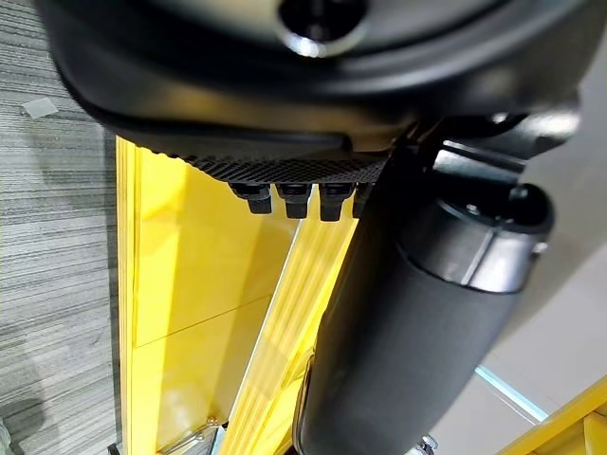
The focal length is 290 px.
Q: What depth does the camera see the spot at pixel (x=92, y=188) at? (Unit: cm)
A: 59.7cm
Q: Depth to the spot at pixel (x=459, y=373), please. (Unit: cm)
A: 6.9cm
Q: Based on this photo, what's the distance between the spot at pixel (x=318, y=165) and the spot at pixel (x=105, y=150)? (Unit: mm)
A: 671mm
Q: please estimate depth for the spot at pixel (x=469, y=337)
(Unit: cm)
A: 6.4cm
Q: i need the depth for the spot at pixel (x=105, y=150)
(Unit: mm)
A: 575mm
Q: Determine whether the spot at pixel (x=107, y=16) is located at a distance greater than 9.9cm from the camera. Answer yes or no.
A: no
